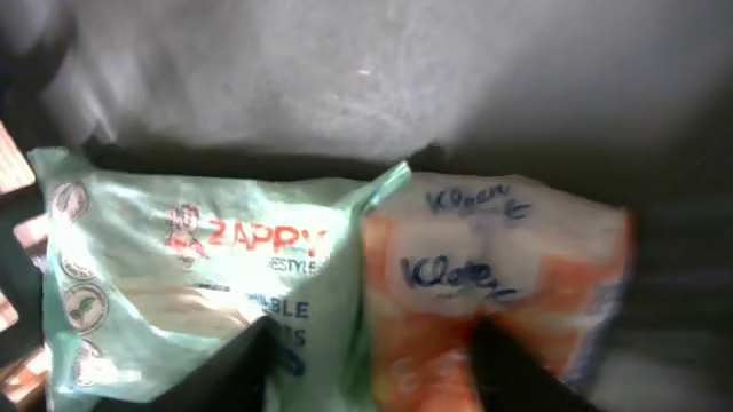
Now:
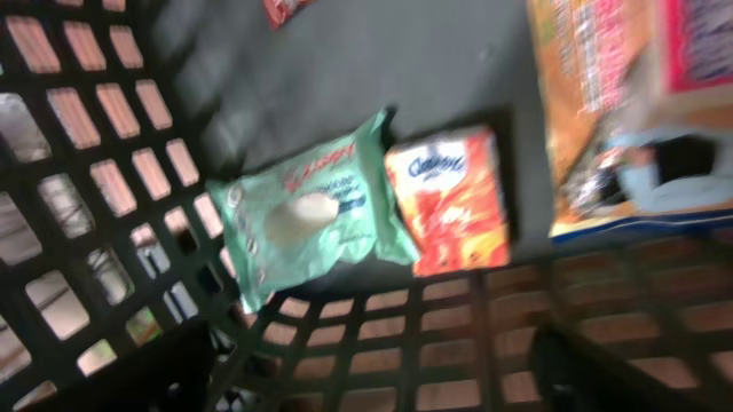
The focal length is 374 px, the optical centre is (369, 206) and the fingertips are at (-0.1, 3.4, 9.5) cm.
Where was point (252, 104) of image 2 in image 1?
[134, 38]
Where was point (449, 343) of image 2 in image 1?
out of view
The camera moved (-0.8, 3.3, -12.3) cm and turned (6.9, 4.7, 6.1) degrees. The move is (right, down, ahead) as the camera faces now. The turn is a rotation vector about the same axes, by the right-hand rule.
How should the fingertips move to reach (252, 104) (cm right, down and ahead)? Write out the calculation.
Same point in image 1: (134, 38)
Lens distortion: small
With the camera's turn undone = (134, 38) rotated by (-6.9, -4.7, -6.1) degrees = (85, 109)
Shift in x = 85 - 252 = -167 px
Pixels from centre = 85 - 369 = -284 px
Depth = (focal length * move right - pixels from centre * move ahead) / shift = (374 * (-0.8) - (-284) * (-12.3)) / (-167) = (-299.2 - 3493.2) / (-167) = -3792.4 / (-167) = 22.7 cm
Right of the camera = (x - centre x) * depth / focal length = (252 - 369) * 22.7 / 374 = -7.1 cm
Down from the camera = (y - centre y) * depth / focal length = (104 - 206) * 22.7 / 374 = -6.2 cm
From the fingertips = (right, down, depth) - fingertips = (-7.1, -6.2, 22.7) - (-0.1, 3.4, 9.5) = (-7.0, -9.6, 13.2) cm
Between the fingers? no
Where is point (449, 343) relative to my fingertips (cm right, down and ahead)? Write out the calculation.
Same point in image 1: out of view, so can't triangulate
Depth by eye ~ 18.1 cm
Right of the camera = (x - centre x) * depth / focal length = (449 - 369) * 18.1 / 374 = 3.9 cm
Down from the camera = (y - centre y) * depth / focal length = (343 - 206) * 18.1 / 374 = 6.6 cm
From the fingertips = (right, down, depth) - fingertips = (3.9, 6.6, 18.1) - (-0.1, 3.4, 9.5) = (4.0, 3.2, 8.6) cm
Between the fingers? no
